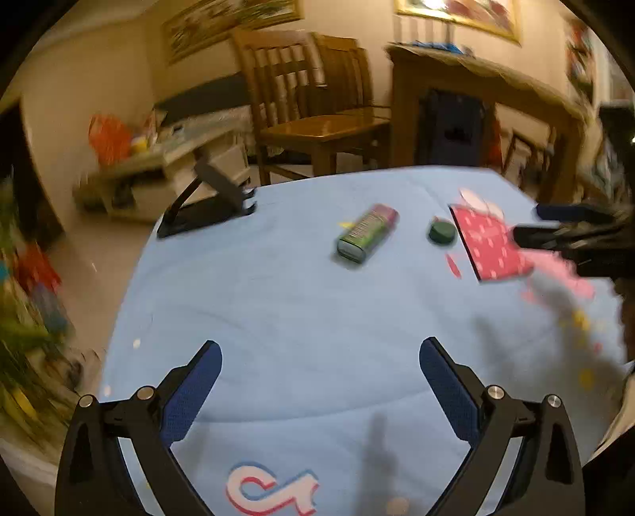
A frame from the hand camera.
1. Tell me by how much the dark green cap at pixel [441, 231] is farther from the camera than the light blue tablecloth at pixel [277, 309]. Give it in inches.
It's 1.4 inches farther away.
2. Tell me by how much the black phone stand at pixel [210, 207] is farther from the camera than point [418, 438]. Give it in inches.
It's 7.6 inches farther away.
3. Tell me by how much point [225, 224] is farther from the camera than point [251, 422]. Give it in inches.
It's 6.5 inches farther away.
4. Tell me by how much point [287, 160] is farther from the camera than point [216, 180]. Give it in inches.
It's 53.3 inches farther away.
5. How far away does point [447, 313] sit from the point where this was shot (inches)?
About 7.2 inches from the camera.
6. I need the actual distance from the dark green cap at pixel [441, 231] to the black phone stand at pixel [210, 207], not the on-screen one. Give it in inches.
My estimate is 11.8 inches.
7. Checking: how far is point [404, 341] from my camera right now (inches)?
I'd say 6.8 inches.
